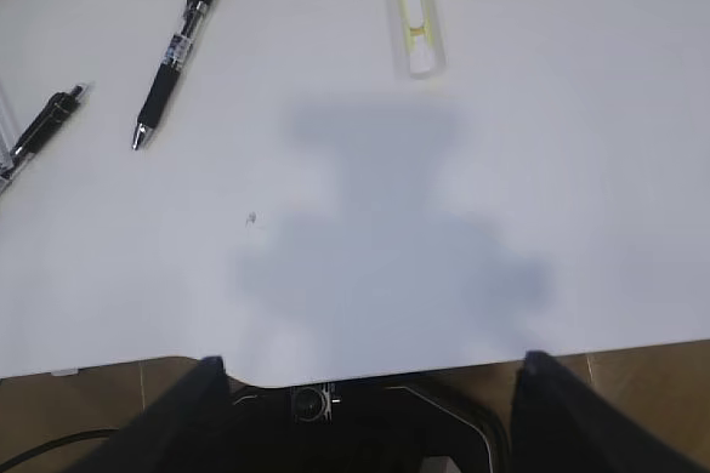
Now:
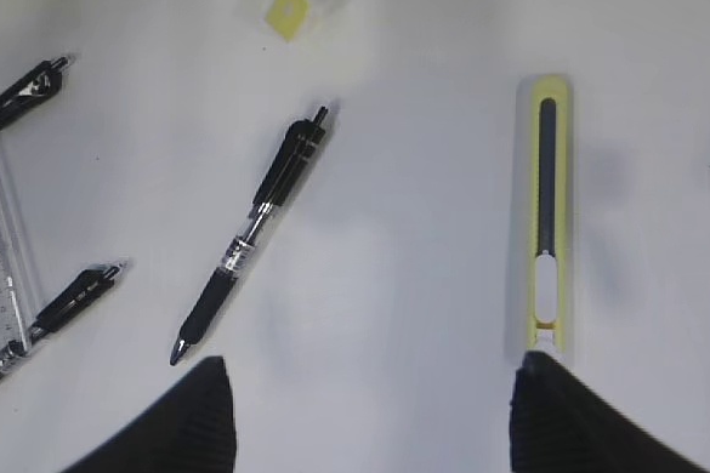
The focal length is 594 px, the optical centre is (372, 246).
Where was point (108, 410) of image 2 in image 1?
[85, 209]
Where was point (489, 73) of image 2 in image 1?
out of view
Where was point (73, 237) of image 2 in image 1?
[42, 77]
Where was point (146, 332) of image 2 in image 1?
[111, 136]
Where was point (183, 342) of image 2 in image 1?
[142, 126]
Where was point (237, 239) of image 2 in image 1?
[176, 34]
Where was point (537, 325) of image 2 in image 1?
[411, 32]
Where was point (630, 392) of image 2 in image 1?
[489, 73]
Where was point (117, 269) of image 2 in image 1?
[80, 89]
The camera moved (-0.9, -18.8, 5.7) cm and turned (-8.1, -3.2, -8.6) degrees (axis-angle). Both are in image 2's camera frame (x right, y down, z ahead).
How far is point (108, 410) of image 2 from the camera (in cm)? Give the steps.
In image 1: (85, 209)
Lens distortion: small
Without the rotation = (85, 209) rotated by (8.1, 3.2, 8.6) degrees = (134, 85)
Parallax in y = 85 - 410 = -325 px
Pixels from centre = 85 - 246 = -161 px
Depth = (focal length * move down - pixels from centre * move ahead) / parallax = (594 * (-18.8) - (-161) * 5.7) / (-325) = (-11167.2 - (-917.7)) / (-325) = -10249.5 / (-325) = 31.5 cm
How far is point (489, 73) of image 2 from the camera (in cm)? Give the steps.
In image 1: out of view, so can't triangulate
Estimated depth: about 26.3 cm
